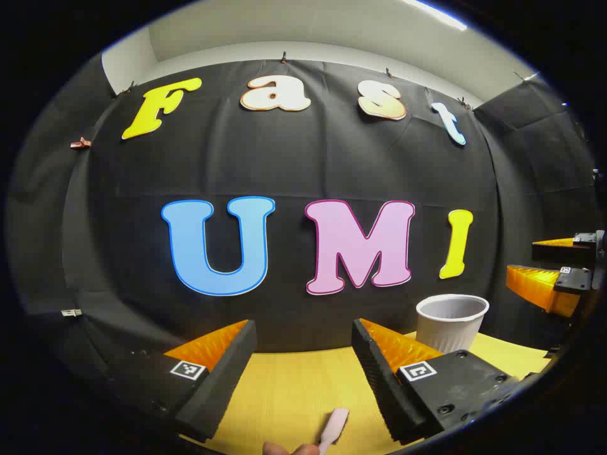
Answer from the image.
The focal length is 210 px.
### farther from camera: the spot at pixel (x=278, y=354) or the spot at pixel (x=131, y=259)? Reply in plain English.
the spot at pixel (x=278, y=354)

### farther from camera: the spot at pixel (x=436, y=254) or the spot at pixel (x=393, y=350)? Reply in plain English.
the spot at pixel (x=436, y=254)

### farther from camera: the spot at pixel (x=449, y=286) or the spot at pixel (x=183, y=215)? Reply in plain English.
the spot at pixel (x=449, y=286)

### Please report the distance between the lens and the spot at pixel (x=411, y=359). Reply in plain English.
I'd estimate 7.0 centimetres.

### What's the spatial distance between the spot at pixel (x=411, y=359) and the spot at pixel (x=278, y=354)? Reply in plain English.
approx 62.9 centimetres

